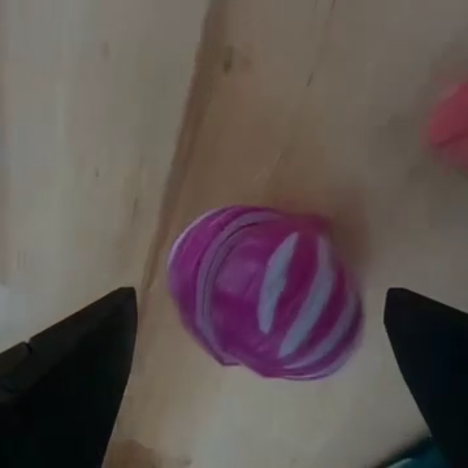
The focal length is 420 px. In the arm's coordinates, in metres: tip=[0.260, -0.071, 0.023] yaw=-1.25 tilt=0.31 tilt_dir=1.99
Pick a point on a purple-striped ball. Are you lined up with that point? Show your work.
Purple-striped ball: at (268, 293)
Where the gripper would land: (263, 311)
Gap right in the image ≈ 0.001 m
Gap up in the image ≈ 0.007 m
Image right, in the arm's axes = (cos(yaw), sin(yaw)) = (cos(-1.25), sin(-1.25)) = (0.315, -0.949)
Image up, in the arm's axes = (-sin(yaw), cos(yaw)) = (0.949, 0.315)
Move = gap right * image right + gap up * image up = 0.001 * (0.315, -0.949) + 0.007 * (0.949, 0.315) = (0.007, 0.001) m
New position = tip + move = (0.260, -0.071) + (0.007, 0.001) = (0.267, -0.070) m
Length of the move = sqrt(0.007^2 + 0.001^2) = 0.007 m
Lined up (within 0.02 m)? 0.007 < 0.02, so yes
